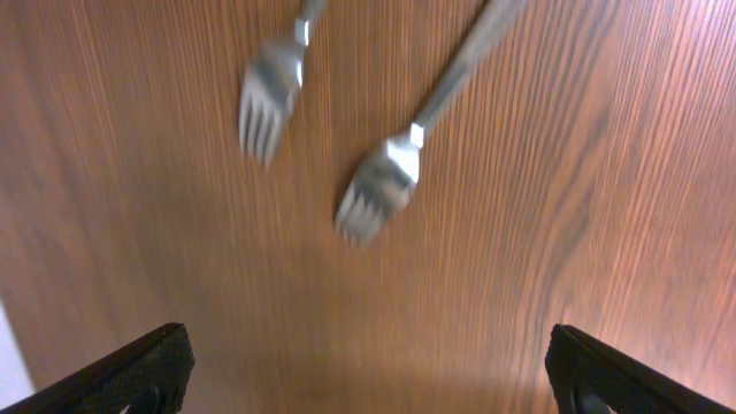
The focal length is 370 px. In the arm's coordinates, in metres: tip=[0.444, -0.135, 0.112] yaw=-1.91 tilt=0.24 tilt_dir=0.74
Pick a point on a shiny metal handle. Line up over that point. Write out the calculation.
Shiny metal handle: at (481, 40)
Going straight down, the gripper lands at: (410, 203)
Gap right in the picture ≈ 0.029 m
Gap up in the picture ≈ 0.082 m
Picture right, in the arm's axes = (cos(yaw), sin(yaw)) = (cos(-1.91), sin(-1.91)) = (-0.333, -0.943)
Picture up, in the arm's axes = (-sin(yaw), cos(yaw)) = (0.943, -0.333)
Move = gap right × picture right + gap up × picture up = 0.029 × (-0.333, -0.943) + 0.082 × (0.943, -0.333) = (0.068, -0.055) m
Goal = tip + move = (0.444, -0.135) + (0.068, -0.055) = (0.512, -0.190) m
Distance to move = √(0.068² + (-0.055)²) = 0.087 m
Lined up before moving (within 0.02 m)? 0.087 ≥ 0.02, so no
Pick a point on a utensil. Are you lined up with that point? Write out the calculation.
Utensil: at (271, 82)
Going straight down, the gripper lands at: (410, 203)
Gap right in the picture ≈ -0.074 m
Gap up in the picture ≈ 0.064 m
Picture right, in the arm's axes = (cos(yaw), sin(yaw)) = (cos(-1.91), sin(-1.91)) = (-0.333, -0.943)
Picture up, in the arm's axes = (-sin(yaw), cos(yaw)) = (0.943, -0.333)
Move = gap right × picture right + gap up × picture up = -0.074 × (-0.333, -0.943) + 0.064 × (0.943, -0.333) = (0.085, 0.048) m
Goal = tip + move = (0.444, -0.135) + (0.085, 0.048) = (0.529, -0.087) m
Distance to move = √(0.085² + 0.048²) = 0.098 m
Lined up (within 0.02 m)? 0.098 ≥ 0.02, so no
